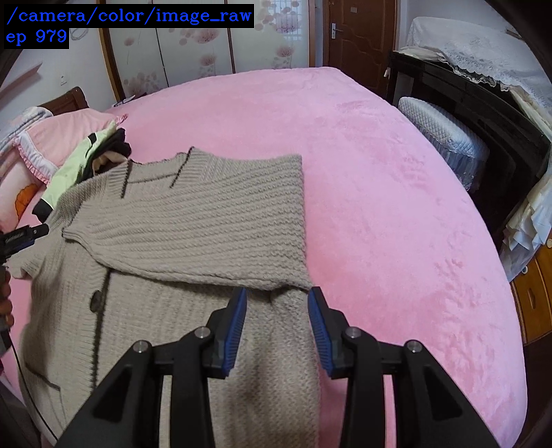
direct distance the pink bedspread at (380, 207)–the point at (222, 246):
7.8 inches.
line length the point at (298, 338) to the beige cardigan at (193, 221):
7.1 inches.
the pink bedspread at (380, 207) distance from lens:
9.8 inches.
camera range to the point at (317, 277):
7.8 inches.
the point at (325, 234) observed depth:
8.9 inches.
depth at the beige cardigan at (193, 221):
9.7 inches.
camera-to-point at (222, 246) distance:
8.4 inches.
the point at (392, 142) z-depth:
13.6 inches.
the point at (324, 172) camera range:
11.6 inches.
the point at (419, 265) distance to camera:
7.7 inches.
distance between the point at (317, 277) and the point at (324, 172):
6.6 inches.
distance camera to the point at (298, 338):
6.4 inches.
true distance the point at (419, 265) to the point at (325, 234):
4.5 inches.
